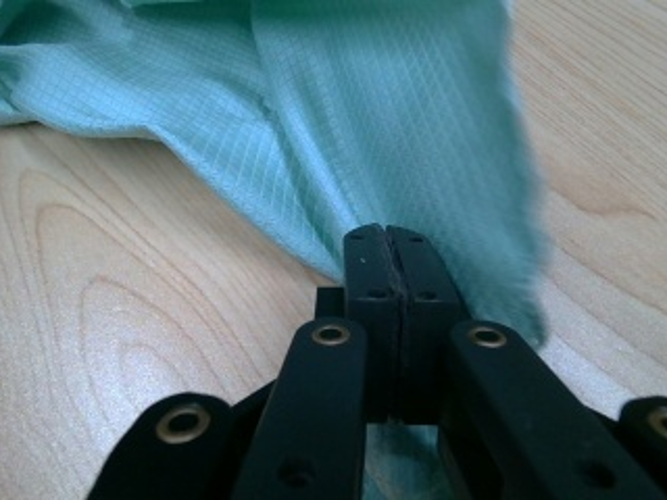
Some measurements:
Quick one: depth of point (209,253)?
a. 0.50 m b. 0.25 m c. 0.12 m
c
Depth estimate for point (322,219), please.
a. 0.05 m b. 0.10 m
b
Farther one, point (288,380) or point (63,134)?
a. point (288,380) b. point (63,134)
b
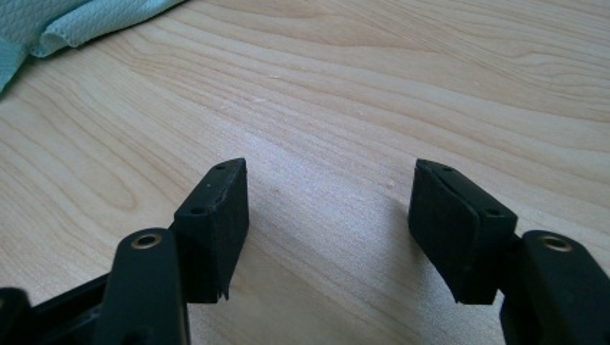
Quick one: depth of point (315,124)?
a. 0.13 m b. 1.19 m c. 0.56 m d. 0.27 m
a
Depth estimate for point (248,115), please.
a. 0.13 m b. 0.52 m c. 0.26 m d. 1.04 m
a
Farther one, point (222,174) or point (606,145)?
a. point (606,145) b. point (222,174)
a
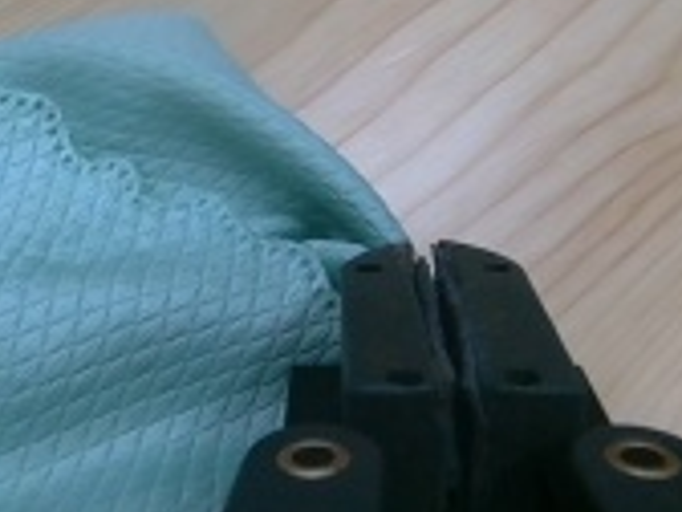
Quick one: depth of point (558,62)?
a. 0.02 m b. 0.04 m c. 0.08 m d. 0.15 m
d
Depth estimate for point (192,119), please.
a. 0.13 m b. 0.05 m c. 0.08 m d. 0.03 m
a
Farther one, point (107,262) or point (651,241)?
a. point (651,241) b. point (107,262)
a
